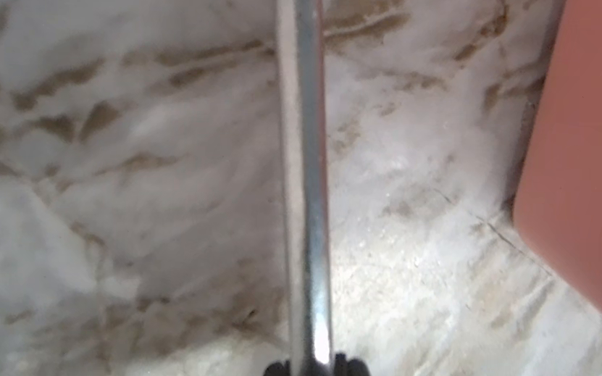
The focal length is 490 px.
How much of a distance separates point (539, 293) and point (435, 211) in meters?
0.042

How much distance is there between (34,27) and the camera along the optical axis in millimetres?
84

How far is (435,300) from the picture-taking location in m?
0.125

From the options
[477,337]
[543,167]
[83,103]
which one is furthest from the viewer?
[477,337]

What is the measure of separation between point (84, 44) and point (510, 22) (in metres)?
0.090

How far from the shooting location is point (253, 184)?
10.2 centimetres

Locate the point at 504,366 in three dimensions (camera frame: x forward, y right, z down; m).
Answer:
(0.139, 0.055, 0.044)

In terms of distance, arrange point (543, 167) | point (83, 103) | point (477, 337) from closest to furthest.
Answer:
point (83, 103)
point (543, 167)
point (477, 337)

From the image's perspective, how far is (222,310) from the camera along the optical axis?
109 mm

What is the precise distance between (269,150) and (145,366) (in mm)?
50

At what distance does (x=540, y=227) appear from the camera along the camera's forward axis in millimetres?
112

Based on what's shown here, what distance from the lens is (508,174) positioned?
0.120 meters

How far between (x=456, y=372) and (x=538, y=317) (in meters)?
0.027

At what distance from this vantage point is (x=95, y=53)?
0.087 meters

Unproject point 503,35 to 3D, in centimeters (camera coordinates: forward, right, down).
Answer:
(10.7, 4.7, -3.3)

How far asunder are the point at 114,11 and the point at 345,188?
0.057 metres

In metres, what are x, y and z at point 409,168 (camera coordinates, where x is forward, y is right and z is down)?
(0.112, 0.025, -0.005)

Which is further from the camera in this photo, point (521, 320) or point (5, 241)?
point (521, 320)

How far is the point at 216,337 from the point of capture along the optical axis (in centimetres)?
11.1

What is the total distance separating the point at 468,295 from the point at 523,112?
4.5 cm

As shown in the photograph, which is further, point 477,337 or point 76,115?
point 477,337

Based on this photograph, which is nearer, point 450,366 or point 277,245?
point 277,245

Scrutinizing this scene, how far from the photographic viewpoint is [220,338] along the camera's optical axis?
4.38 inches
